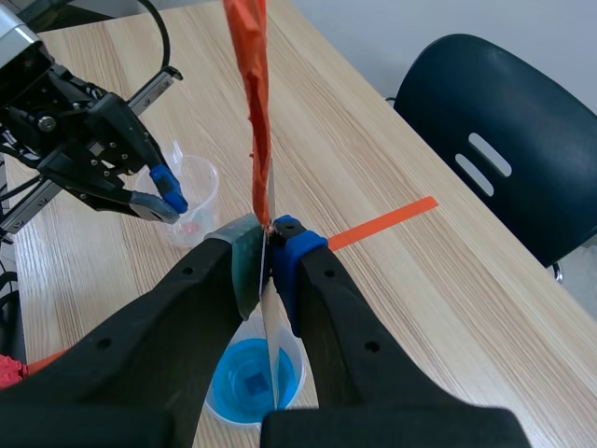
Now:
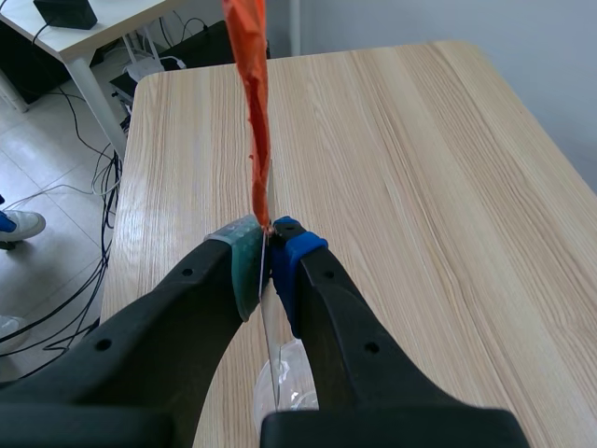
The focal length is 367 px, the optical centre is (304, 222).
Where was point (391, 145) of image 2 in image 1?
[224, 68]
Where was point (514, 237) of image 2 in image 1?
[314, 108]
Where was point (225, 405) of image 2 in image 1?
[130, 239]
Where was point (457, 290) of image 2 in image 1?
[279, 144]
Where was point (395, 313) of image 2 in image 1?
[240, 164]
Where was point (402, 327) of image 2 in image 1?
[245, 171]
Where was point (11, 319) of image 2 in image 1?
out of view
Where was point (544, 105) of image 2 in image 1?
[350, 39]
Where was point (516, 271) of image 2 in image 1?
[316, 126]
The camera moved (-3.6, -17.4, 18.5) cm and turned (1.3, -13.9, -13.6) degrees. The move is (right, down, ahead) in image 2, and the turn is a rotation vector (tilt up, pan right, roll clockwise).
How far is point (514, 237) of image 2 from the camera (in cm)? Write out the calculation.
Same point in image 1: (314, 108)
Lens distortion: small
Corrected for the turn = (314, 108) rotated by (-1.3, 13.9, 13.6) degrees = (431, 129)
Disparity in y = 129 - 237 = -108 px
Pixels from centre = 129 - 222 = -93 px
Depth = (focal length * move down - pixels from centre * move ahead) / disparity = (367 * (-17.4) - (-93) * 18.5) / (-108) = (-6385.8 - (-1720.5)) / (-108) = -4665.3 / (-108) = 43.2 cm
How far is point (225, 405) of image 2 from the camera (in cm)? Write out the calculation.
Same point in image 1: (130, 239)
Lens distortion: small
Corrected for the turn = (130, 239) rotated by (-1.3, 13.9, 13.6) degrees = (229, 218)
Disparity in y = 218 - 405 = -187 px
Pixels from centre = 218 - 222 = -4 px
Depth = (focal length * move down - pixels from centre * move ahead) / disparity = (367 * (-17.4) - (-4) * 18.5) / (-187) = (-6385.8 - (-74)) / (-187) = -6311.8 / (-187) = 33.8 cm
